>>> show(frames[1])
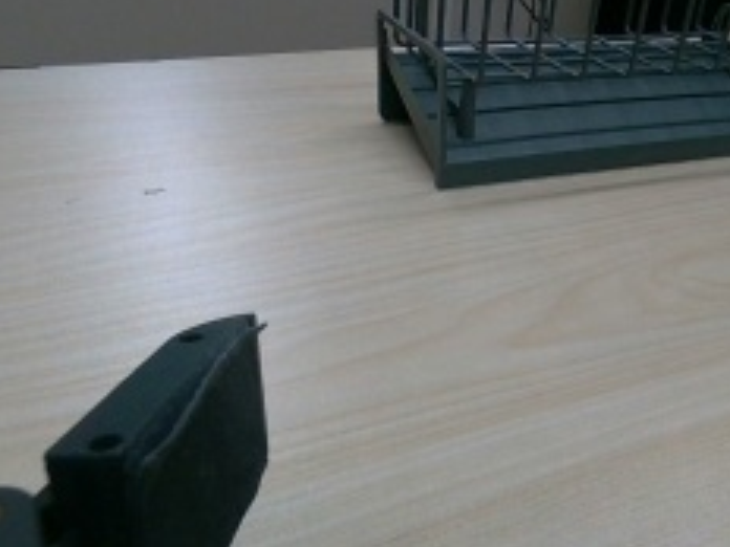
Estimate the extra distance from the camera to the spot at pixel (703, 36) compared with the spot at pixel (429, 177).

roughly 3.2 in

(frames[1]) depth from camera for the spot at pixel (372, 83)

roughly 17.9 in

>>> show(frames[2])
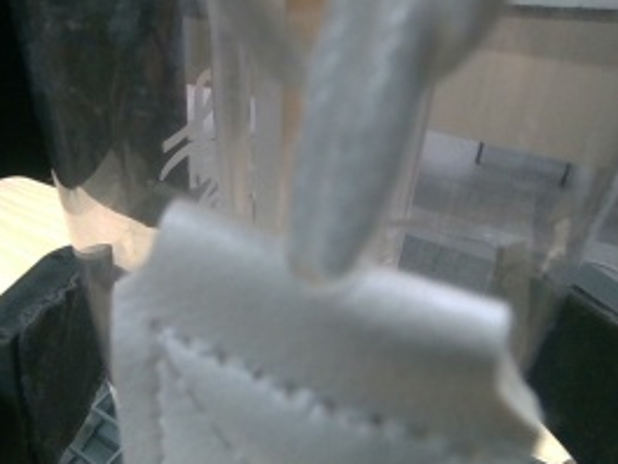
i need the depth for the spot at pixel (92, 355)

roughly 3.3 in

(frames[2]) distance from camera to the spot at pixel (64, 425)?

roughly 2.9 in

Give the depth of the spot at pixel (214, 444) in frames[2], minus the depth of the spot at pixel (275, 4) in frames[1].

-62.3 in

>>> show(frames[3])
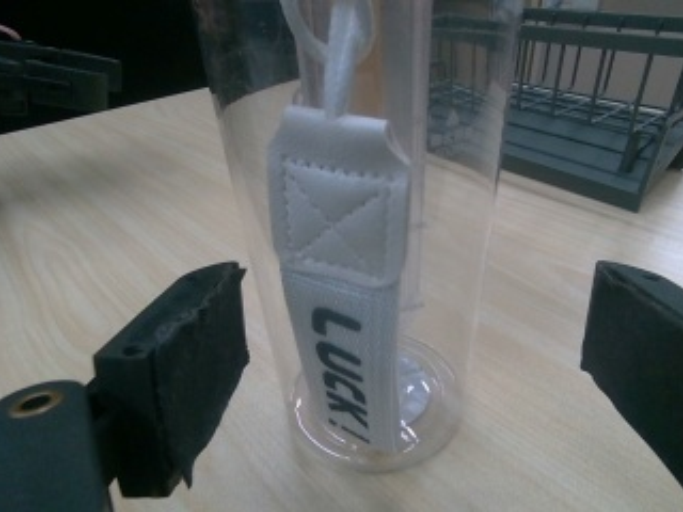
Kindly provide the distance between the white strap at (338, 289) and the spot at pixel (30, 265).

roughly 10.4 in

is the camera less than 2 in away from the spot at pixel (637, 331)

nope

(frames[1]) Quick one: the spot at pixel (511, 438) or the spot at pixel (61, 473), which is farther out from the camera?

the spot at pixel (511, 438)

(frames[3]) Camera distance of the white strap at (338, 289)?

roughly 3.7 in

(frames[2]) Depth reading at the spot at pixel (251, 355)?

roughly 2.3 in

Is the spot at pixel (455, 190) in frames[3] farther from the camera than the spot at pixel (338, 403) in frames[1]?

nope

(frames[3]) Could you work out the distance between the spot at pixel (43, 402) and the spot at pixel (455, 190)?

roughly 3.5 in

